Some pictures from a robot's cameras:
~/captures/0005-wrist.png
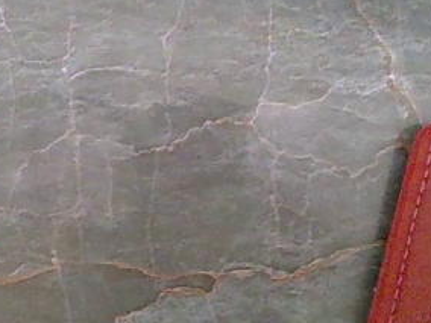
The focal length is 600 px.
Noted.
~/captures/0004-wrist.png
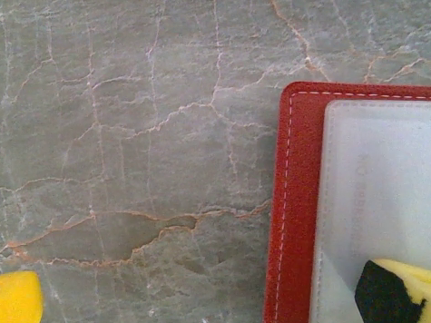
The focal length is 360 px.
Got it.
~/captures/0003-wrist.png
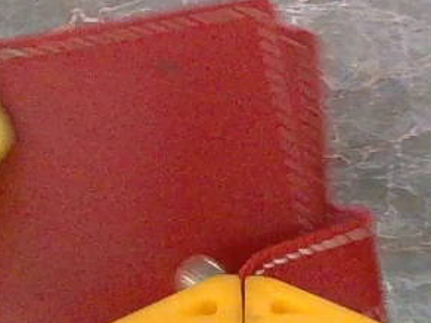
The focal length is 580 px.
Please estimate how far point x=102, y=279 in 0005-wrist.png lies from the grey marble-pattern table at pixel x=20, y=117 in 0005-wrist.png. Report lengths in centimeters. Close to 4.3 centimeters.
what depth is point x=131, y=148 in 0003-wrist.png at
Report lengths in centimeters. That's 11.5 centimeters.
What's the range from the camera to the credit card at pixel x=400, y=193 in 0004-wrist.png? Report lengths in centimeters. Roughly 9.3 centimeters from the viewpoint.
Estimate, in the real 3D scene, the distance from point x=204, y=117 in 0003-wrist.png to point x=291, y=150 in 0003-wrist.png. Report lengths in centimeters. Roughly 1.9 centimeters.
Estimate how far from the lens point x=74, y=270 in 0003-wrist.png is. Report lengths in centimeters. Roughly 11.8 centimeters.
